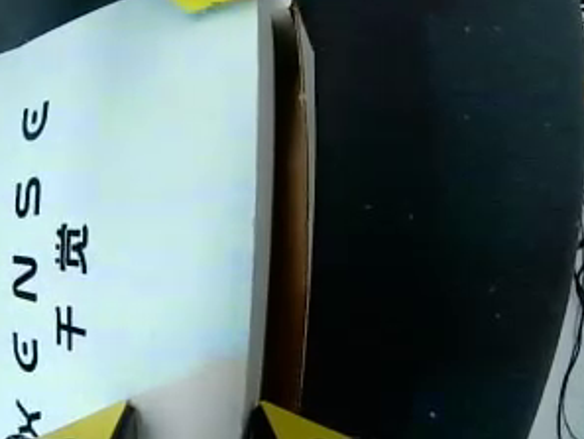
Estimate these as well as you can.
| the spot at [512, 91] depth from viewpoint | 14.1 cm. |
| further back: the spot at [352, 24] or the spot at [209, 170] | The spot at [352, 24]. |
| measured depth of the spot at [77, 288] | 10.3 cm. |
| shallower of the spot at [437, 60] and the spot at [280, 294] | The spot at [280, 294]. |
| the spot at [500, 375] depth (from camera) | 13.3 cm. |
